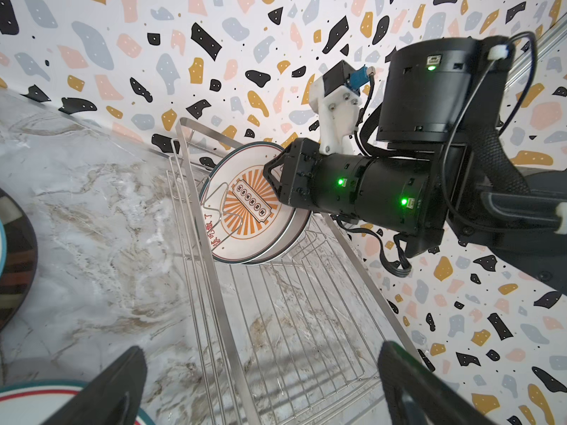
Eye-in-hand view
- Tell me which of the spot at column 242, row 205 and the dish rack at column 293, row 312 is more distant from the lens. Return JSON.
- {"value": "dish rack at column 293, row 312"}
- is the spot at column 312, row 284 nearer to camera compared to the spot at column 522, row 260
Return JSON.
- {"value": false}
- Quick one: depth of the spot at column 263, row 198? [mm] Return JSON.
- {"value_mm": 331}
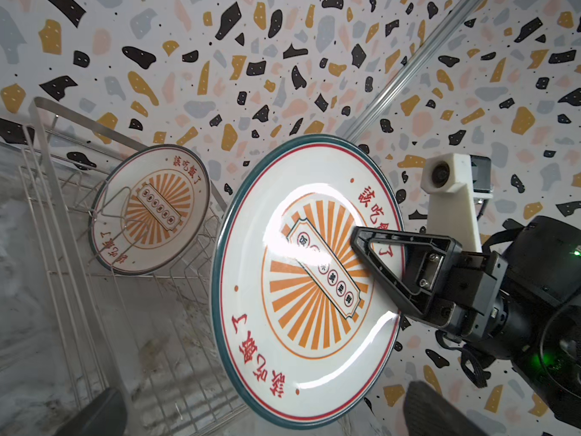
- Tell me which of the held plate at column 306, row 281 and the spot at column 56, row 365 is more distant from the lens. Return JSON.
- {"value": "spot at column 56, row 365"}
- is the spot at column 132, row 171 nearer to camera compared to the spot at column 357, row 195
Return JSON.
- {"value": false}
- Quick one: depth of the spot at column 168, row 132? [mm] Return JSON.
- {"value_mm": 551}
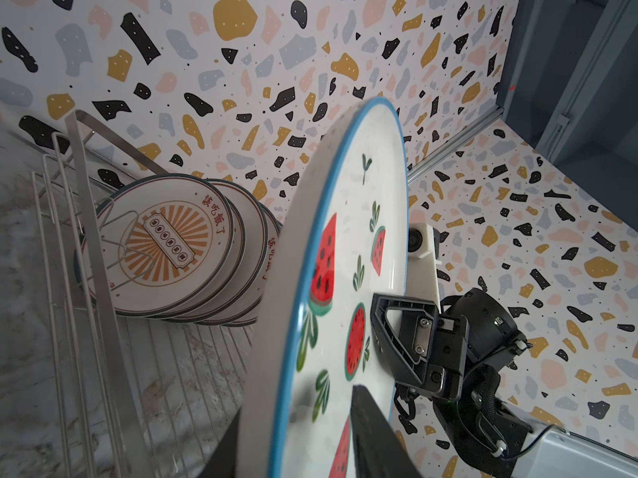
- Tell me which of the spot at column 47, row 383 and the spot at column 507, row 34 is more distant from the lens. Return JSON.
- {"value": "spot at column 507, row 34"}
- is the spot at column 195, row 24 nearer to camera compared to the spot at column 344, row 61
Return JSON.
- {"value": true}
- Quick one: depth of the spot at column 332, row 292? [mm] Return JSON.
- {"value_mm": 111}
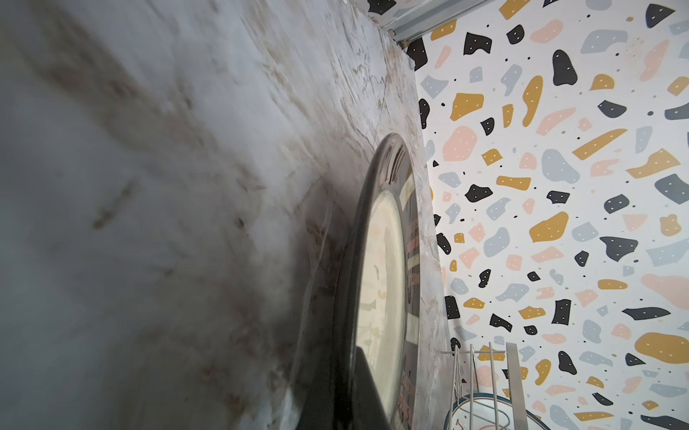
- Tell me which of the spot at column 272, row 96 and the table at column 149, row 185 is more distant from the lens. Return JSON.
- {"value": "spot at column 272, row 96"}
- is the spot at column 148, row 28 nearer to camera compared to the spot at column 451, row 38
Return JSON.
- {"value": true}
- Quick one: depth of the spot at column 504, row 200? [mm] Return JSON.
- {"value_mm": 443}
